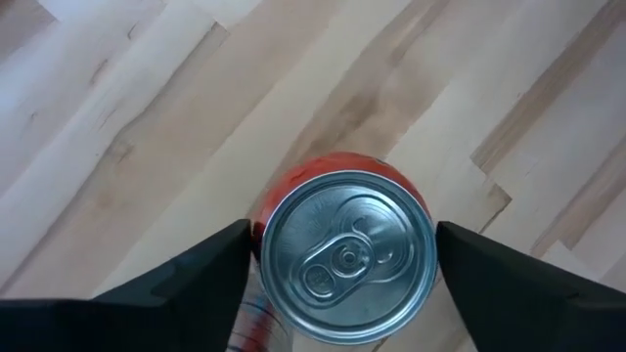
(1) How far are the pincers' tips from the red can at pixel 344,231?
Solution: about 1.5 cm
